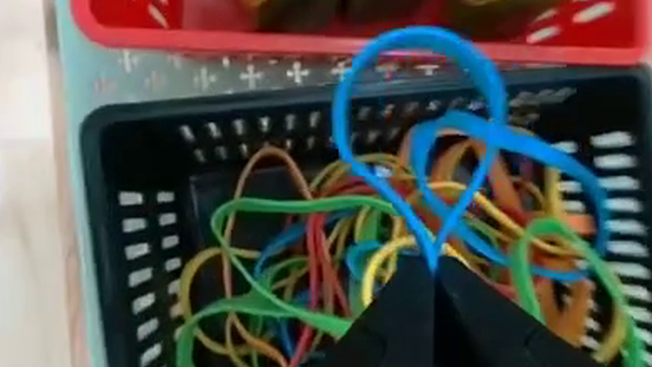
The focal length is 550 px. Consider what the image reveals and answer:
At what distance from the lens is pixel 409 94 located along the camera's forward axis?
0.477 feet

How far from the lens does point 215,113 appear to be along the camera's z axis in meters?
0.140

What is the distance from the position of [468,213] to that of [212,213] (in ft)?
0.278

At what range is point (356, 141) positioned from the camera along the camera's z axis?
17.7 centimetres

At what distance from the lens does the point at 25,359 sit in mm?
312

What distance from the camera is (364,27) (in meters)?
0.184

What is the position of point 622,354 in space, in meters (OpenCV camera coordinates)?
(0.096, 0.055, 0.166)

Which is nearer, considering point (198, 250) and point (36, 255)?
point (198, 250)

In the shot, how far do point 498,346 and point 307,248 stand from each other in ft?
0.360

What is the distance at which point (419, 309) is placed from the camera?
0.078 meters

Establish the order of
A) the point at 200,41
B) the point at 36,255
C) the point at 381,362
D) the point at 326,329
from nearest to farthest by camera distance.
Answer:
the point at 381,362, the point at 200,41, the point at 326,329, the point at 36,255

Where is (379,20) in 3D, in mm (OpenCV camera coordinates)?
(18, -54, 182)

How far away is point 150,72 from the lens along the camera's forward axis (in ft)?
0.991

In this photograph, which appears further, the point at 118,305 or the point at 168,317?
the point at 168,317

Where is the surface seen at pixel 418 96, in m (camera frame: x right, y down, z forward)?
(0.025, -0.024, 0.146)

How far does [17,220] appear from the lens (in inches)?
12.39

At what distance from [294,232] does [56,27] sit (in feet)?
0.747

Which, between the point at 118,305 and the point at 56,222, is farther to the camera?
the point at 56,222

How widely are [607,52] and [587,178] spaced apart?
0.043 meters

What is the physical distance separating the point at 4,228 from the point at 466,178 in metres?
0.260

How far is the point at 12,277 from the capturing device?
0.313 m

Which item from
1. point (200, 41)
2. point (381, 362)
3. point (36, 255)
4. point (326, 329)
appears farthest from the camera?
point (36, 255)

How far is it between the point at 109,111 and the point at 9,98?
222mm
